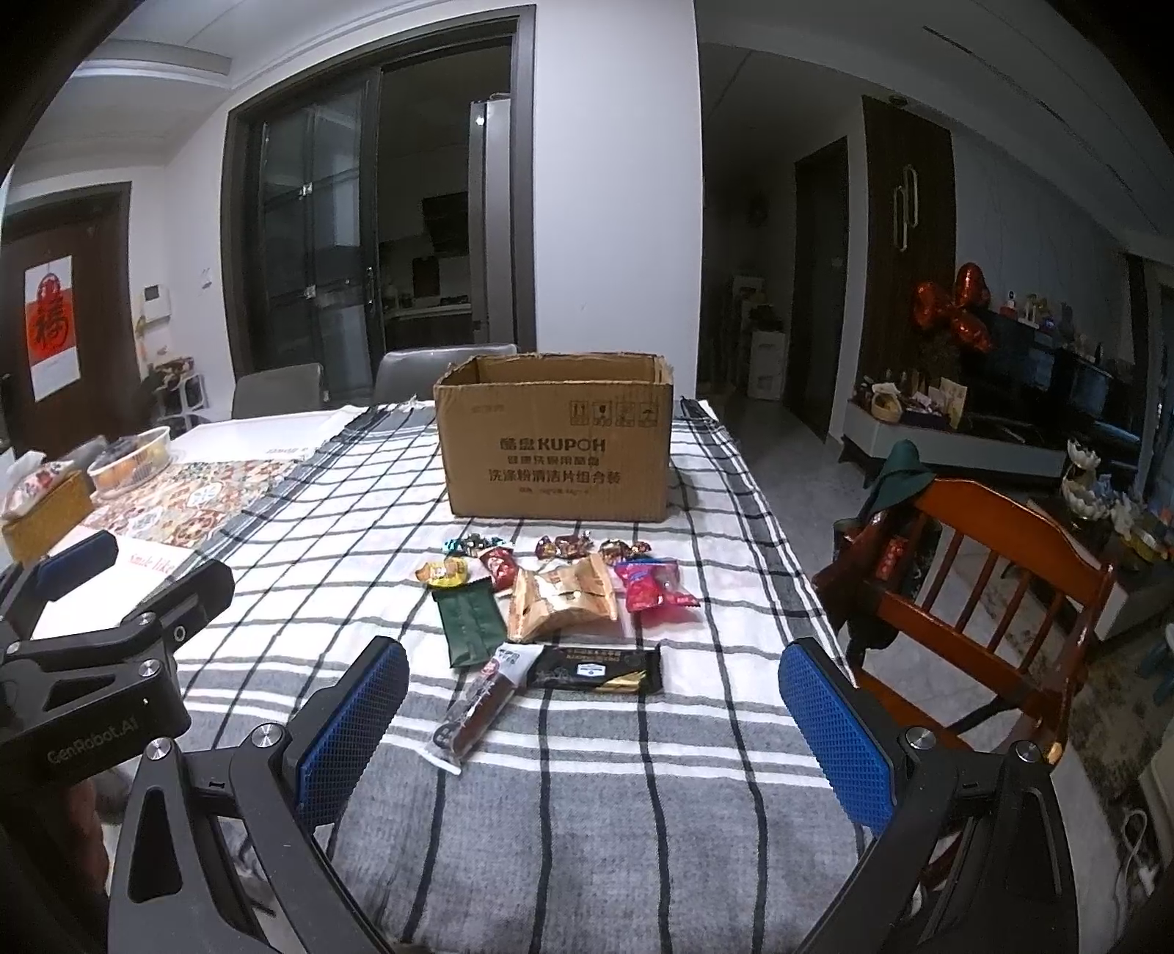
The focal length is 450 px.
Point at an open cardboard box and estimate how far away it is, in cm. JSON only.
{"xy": [555, 456], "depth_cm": 44.4}
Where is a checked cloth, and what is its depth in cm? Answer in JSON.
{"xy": [661, 793], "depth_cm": 21.8}
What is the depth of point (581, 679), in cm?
28.8
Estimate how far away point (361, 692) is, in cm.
8.1
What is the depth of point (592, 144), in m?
1.211
